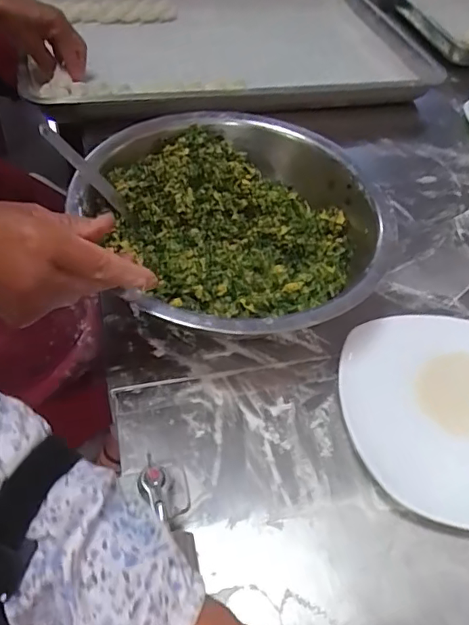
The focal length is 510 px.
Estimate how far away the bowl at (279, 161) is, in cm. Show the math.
Edge pixels: (67, 211), (390, 211)
True size ~ 30.5 cm
Size in the image = 390 - 67 = 323 px
Distance = focal length * true size / size in the image = 510 * 30.5 / 323 = 48.2 cm
